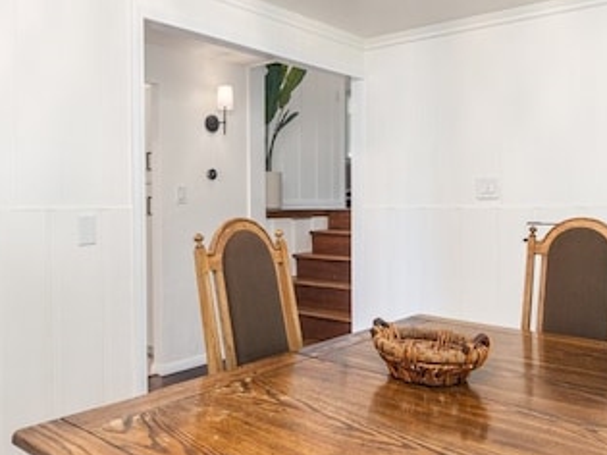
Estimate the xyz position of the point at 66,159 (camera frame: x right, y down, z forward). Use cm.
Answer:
(-102, -30, 246)

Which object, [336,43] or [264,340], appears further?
[336,43]

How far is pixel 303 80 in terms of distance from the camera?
18.7 ft

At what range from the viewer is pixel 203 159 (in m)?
4.43

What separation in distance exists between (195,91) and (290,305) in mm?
2761

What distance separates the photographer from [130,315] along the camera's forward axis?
2707 millimetres

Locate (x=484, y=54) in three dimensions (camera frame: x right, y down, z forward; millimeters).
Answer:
(1131, -1084, 3642)

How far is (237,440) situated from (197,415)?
0.16 meters

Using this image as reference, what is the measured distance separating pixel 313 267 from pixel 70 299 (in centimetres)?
296

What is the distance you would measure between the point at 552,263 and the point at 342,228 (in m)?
3.10

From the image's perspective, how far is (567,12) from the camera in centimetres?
334

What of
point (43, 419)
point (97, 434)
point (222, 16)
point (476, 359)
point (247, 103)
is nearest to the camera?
point (97, 434)

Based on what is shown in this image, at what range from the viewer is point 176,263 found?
4.25 metres

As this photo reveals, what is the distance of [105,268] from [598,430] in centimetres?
206

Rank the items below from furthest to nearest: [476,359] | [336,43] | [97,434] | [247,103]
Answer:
[247,103]
[336,43]
[476,359]
[97,434]

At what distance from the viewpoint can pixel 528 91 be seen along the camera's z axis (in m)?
3.49

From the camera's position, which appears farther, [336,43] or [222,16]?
[336,43]

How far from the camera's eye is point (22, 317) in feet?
7.65

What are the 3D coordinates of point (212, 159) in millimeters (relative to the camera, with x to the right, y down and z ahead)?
(-710, -538, 4497)

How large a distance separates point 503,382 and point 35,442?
1.11 metres

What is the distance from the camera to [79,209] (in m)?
2.51

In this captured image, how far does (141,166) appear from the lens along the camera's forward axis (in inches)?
107

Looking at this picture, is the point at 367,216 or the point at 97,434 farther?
the point at 367,216
